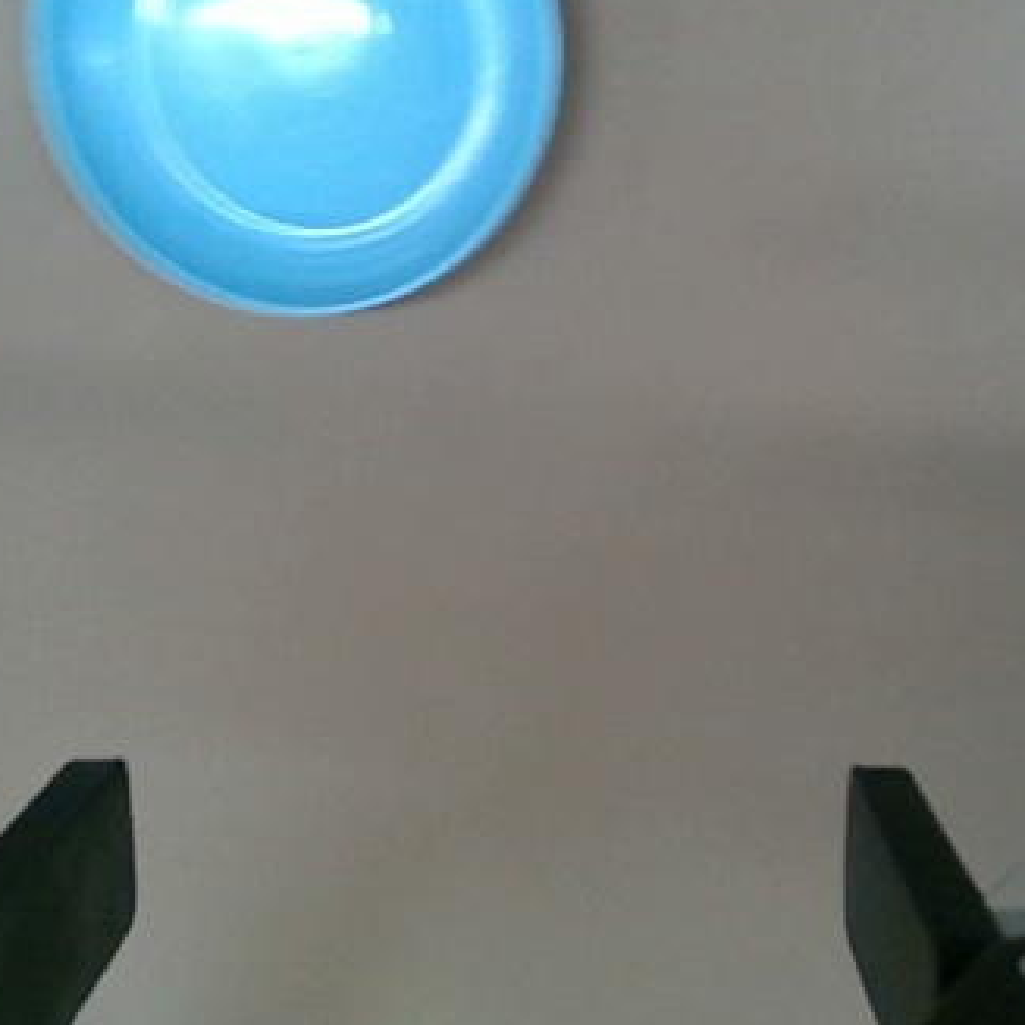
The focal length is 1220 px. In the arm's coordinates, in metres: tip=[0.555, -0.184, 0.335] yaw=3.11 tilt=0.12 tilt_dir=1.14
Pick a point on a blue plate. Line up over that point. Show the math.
Blue plate: at (296, 42)
Where the gripper would land: (578, 359)
Offset right in the picture ≈ -0.107 m
Offset up in the picture ≈ 0.129 m
Picture right, in the arm's axes = (cos(yaw), sin(yaw)) = (cos(3.11), sin(3.11)) = (-1.000, 0.032)
Picture up, in the arm's axes = (-sin(yaw), cos(yaw)) = (-0.032, -1.000)
Move = offset right × picture right + offset up × picture up = -0.107 × (-1.000, 0.032) + 0.129 × (-0.032, -1.000) = (0.103, -0.132) m
New position = tip + move = (0.555, -0.184) + (0.103, -0.132) = (0.658, -0.316) m
Length of the move = √(0.103² + (-0.132)²) = 0.167 m
Lined up before the move (within 0.02 m)? 0.167 ≥ 0.02, so no
